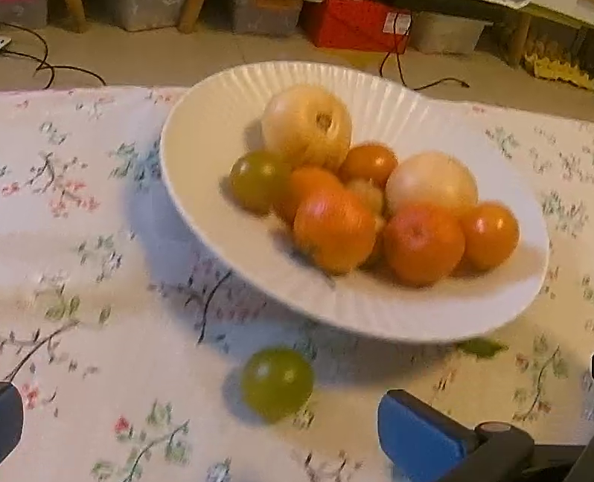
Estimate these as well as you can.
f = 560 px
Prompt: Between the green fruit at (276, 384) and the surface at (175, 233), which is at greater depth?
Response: surface at (175, 233)

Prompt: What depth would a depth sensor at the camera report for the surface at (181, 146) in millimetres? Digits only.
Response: 262

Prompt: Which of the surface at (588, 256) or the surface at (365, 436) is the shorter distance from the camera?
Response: surface at (365, 436)

